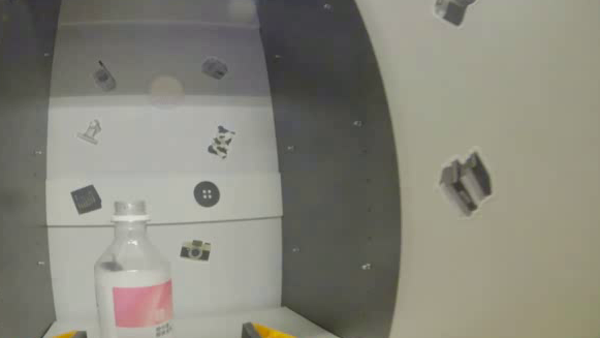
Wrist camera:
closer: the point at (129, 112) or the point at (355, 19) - The point at (355, 19)
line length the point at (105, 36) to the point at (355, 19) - 42.0 cm
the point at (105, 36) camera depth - 45.7 cm
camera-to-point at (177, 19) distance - 52.4 cm
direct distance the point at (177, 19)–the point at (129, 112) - 23.3 cm
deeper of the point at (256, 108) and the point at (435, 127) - The point at (256, 108)
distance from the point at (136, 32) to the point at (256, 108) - 26.4 cm
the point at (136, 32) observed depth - 48.5 cm
